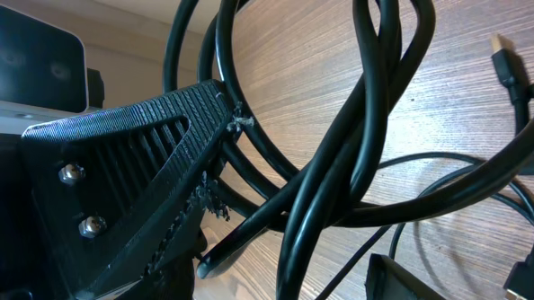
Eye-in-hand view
the connector at (524, 281) alignment move from the tool axis: Right: 17.2 centimetres, down: 9.4 centimetres.
jaw tips to the connector at (524, 281) forward along the approach axis: 8.2 centimetres.
